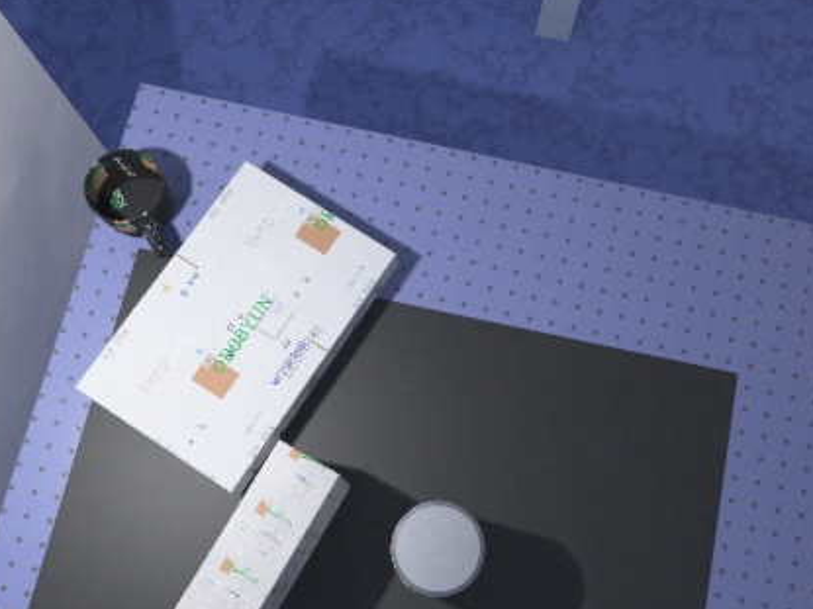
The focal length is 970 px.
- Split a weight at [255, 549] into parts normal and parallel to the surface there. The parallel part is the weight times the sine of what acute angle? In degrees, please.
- 0 deg
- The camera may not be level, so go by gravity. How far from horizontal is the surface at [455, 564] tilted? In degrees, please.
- 0 deg
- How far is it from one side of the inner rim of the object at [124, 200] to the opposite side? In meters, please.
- 0.069 meters
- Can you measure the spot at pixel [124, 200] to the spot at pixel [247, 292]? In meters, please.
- 0.169 meters
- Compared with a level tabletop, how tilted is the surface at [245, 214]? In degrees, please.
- 0 deg
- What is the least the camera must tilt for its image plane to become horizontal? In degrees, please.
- 15 deg
